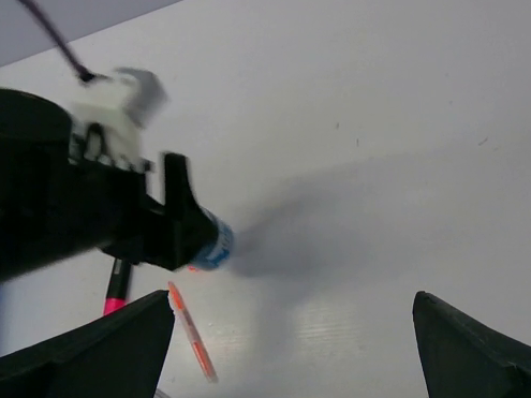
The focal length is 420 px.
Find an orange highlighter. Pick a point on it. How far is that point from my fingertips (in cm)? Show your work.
Where the fingertips would meet: at (291, 302), depth ≈ 14.9 cm
Orange highlighter: at (194, 337), depth ≈ 52.7 cm
Ahead = object depth - fingertip depth = 52.7 - 14.9 = 37.8 cm
Right of the fingertips ≈ -13.6 cm
Down from the fingertips ≈ 9.3 cm
Straight-line distance = sqrt(ahead^2 + right^2 + down^2) = sqrt(37.8^2 + (-13.6)^2 + 9.3^2) = 41.2 cm
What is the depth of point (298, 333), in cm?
49.5
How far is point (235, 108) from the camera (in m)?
0.592
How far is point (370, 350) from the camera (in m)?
0.469
